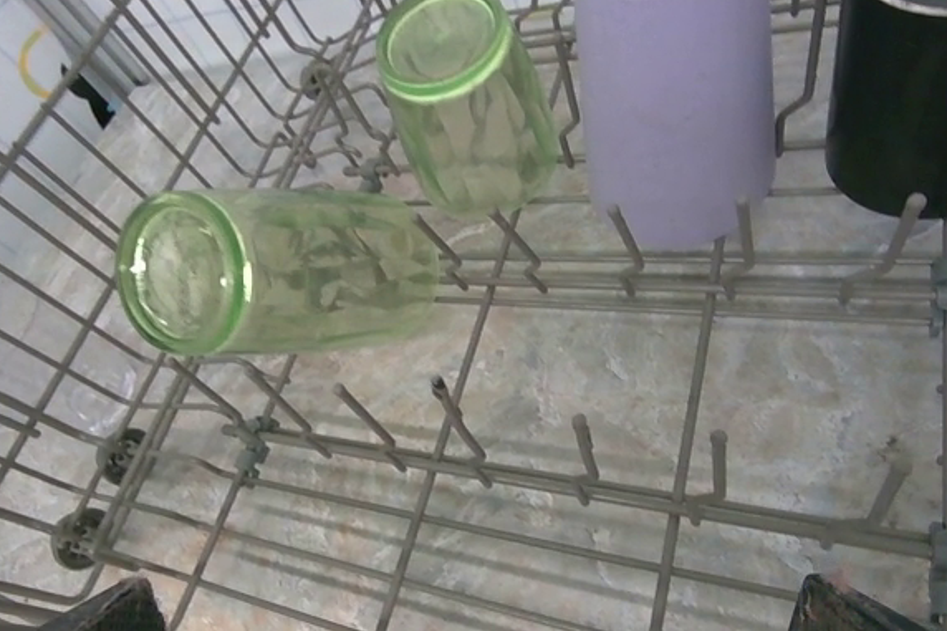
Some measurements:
1. Moving the black mug at (906,126) away from the photo's centre by pushing: which side is the pusher on, left or right?
left
2. Dragging the black mug at (906,126) to the left in the image: toward the centre or away from the centre?
toward the centre
